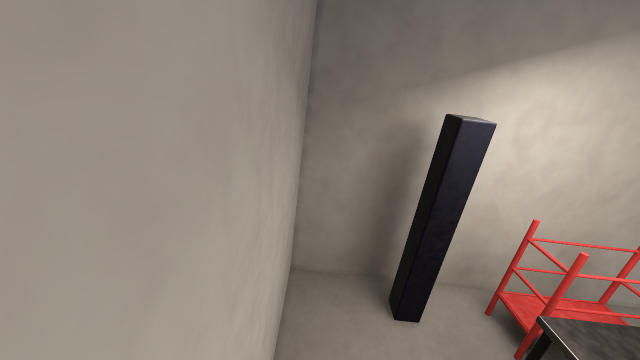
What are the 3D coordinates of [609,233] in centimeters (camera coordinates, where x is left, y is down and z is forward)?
(-273.4, 50.5, 239.5)

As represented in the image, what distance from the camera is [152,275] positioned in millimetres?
214

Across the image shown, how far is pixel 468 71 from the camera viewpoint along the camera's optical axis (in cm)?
188.7

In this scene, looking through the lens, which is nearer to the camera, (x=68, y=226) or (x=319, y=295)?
(x=68, y=226)

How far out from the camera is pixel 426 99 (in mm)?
1970

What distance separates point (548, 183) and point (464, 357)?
1627mm

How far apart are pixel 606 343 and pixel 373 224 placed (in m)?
1.535

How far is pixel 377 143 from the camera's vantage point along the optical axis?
6.932 feet

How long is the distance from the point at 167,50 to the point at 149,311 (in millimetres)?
215

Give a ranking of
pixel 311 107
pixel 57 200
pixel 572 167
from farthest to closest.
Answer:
pixel 572 167, pixel 311 107, pixel 57 200

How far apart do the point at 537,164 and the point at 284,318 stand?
98.11 inches

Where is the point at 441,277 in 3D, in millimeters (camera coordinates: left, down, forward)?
(-1268, 1017, 2646)

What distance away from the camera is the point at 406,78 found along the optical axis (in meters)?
1.915

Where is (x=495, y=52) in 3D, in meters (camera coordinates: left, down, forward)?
(-1.270, -0.922, 1.835)

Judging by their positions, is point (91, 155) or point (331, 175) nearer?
point (91, 155)

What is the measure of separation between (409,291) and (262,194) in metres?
1.886

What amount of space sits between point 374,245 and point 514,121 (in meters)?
1.581

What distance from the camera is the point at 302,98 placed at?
153.0 centimetres

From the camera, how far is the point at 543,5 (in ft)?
5.642

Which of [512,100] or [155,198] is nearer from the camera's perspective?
[155,198]

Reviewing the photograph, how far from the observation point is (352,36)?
181.7cm

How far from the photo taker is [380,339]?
2.034 metres

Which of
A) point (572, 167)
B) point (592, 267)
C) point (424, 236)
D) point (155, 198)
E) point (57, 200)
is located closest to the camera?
point (57, 200)
